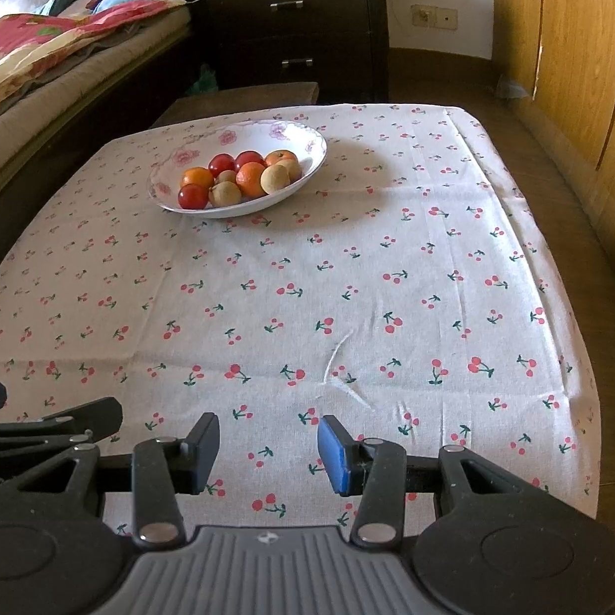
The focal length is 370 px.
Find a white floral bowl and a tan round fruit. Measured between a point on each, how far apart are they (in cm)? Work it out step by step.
White floral bowl: at (264, 136), depth ≈ 39.5 cm
Tan round fruit: at (276, 176), depth ≈ 30.3 cm
Offset across the image ≈ 9.8 cm
Depth offset = 39.5 - 30.3 = 9.2 cm
Distance = sqrt(offset across the image^2 + depth offset^2) = sqrt(9.8^2 + 9.2^2) = 13.4 cm
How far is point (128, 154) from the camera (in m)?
0.49
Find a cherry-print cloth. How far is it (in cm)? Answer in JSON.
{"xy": [397, 299], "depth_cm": 25.7}
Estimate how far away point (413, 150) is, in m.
0.36
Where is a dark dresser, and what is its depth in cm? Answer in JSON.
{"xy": [328, 39], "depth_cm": 81.6}
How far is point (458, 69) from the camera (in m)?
1.02
